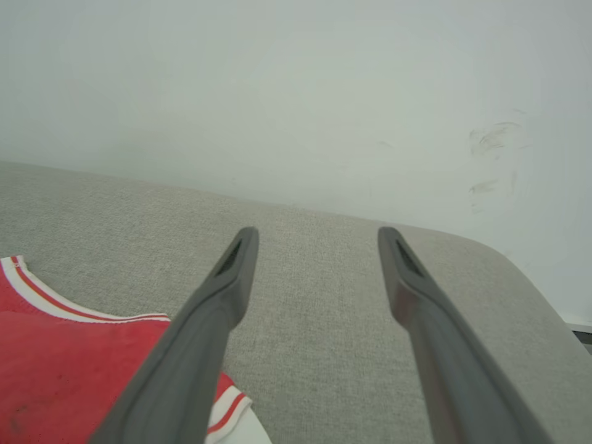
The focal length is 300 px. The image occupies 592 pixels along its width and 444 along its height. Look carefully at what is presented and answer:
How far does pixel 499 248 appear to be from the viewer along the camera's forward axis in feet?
1.99

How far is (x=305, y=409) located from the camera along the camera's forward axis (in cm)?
18.9

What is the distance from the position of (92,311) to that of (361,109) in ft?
1.52

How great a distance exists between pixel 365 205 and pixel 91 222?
0.45 m

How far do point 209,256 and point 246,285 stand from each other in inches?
8.47

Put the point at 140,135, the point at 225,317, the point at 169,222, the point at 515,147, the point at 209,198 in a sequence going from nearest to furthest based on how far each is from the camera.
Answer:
1. the point at 225,317
2. the point at 169,222
3. the point at 209,198
4. the point at 515,147
5. the point at 140,135

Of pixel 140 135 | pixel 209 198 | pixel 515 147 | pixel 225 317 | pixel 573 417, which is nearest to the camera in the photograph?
pixel 225 317

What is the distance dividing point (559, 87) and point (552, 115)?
4.5 cm

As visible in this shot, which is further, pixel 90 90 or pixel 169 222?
pixel 90 90

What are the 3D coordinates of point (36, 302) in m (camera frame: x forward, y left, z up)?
(0.224, 0.191, -0.059)

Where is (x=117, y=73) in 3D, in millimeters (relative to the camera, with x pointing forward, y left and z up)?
(527, 310, 258)

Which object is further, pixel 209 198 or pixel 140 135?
pixel 140 135

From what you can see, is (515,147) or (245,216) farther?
(515,147)

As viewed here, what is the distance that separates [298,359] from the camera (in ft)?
0.71

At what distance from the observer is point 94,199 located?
364 mm

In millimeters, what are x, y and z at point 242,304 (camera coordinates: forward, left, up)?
(87, 15, -24)

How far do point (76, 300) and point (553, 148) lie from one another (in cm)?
70.5

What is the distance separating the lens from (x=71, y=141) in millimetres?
599

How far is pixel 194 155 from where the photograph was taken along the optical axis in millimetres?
584

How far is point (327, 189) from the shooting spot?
1.922 ft

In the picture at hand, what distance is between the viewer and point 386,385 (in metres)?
0.21

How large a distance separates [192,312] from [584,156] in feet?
2.31

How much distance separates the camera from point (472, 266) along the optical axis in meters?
0.36
